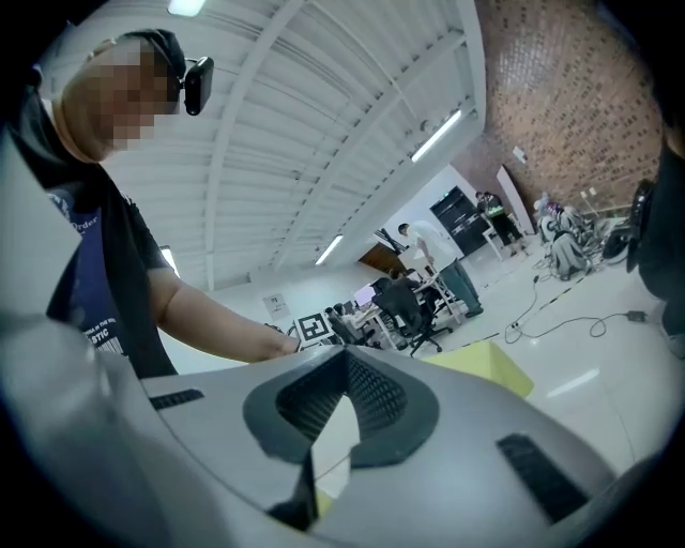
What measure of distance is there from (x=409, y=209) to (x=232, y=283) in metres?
7.757

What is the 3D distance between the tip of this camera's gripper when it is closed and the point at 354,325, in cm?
285.3

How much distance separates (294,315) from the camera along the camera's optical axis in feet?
12.613

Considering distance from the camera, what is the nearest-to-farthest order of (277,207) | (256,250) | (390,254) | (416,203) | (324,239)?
(277,207)
(256,250)
(324,239)
(390,254)
(416,203)

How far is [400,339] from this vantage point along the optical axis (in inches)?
97.78

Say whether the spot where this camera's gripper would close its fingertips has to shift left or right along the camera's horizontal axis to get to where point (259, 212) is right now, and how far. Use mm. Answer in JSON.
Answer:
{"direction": "left", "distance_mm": 1375}

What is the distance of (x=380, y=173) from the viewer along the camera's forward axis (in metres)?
3.071

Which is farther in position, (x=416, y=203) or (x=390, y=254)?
(x=416, y=203)

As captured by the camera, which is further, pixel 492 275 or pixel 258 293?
pixel 258 293

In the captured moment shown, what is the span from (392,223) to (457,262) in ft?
18.820

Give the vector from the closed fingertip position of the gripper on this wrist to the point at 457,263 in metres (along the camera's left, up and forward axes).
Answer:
(-1.577, 0.114, 1.858)

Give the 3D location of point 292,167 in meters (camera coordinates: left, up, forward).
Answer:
(0.718, 1.411, 1.988)

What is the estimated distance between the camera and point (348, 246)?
16.757 feet

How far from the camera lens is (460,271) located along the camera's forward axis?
195.1cm

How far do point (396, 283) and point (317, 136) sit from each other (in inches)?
85.23

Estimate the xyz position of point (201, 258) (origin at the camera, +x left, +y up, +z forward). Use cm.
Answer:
(259.0, 17.7, 237.3)

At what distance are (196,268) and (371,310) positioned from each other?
3.518m

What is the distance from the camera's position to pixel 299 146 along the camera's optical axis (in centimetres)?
173.6

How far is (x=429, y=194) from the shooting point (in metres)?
7.034

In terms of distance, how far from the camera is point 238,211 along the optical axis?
2115 mm

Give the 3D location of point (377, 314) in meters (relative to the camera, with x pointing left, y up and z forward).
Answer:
(-0.591, -0.818, 2.775)

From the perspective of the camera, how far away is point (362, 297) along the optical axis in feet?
12.619

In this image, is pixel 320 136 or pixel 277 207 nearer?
pixel 320 136

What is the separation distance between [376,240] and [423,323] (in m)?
4.528

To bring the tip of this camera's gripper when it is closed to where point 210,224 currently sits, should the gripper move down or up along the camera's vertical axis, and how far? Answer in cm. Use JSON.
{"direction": "up", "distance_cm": 64.7}

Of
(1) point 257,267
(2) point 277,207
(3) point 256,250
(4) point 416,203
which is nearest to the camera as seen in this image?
(2) point 277,207

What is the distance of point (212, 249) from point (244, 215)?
2.467 ft
